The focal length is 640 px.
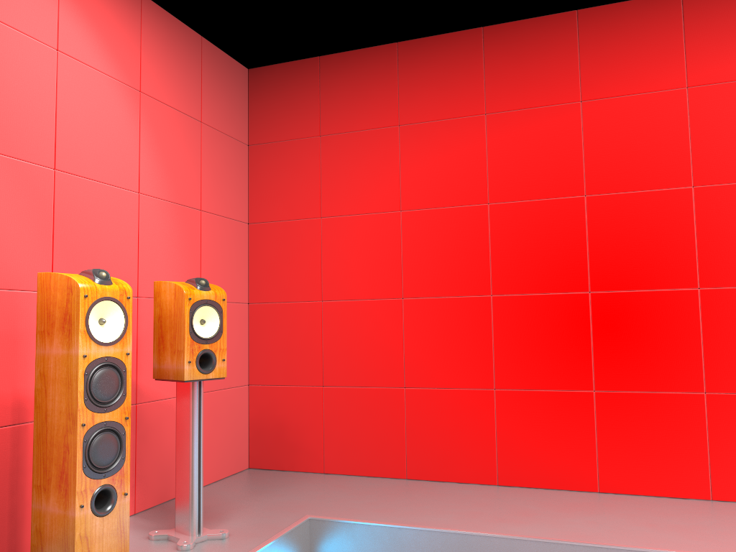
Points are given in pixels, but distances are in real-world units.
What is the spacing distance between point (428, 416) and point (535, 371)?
2.09ft

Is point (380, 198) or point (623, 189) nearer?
point (623, 189)

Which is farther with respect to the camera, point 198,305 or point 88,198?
point 88,198

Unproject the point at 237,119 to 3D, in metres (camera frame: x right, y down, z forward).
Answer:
(-0.80, -0.96, 3.92)

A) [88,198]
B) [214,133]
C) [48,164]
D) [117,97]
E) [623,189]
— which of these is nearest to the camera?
[48,164]

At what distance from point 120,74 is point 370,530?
2.35m

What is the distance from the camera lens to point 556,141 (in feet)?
11.0

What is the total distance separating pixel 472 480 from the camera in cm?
339

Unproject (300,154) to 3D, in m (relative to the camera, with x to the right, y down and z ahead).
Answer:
(-0.42, -0.74, 3.89)

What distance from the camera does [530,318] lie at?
3347 millimetres

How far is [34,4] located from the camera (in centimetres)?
253

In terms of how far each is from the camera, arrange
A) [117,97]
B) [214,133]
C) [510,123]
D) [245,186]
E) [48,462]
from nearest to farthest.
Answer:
[48,462] < [117,97] < [510,123] < [214,133] < [245,186]

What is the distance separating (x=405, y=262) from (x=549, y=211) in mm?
827

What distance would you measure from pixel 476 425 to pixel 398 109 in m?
1.83

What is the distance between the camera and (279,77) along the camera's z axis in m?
3.99

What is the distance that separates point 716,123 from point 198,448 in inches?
112

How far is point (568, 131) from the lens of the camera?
3.35m

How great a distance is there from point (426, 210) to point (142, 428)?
1862mm

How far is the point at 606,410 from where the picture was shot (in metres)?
3.19

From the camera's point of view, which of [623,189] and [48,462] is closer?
[48,462]

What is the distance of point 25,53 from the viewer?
2.48m

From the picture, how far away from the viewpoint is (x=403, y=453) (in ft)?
11.6

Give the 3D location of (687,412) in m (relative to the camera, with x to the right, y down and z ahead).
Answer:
(1.53, 0.66, 3.06)
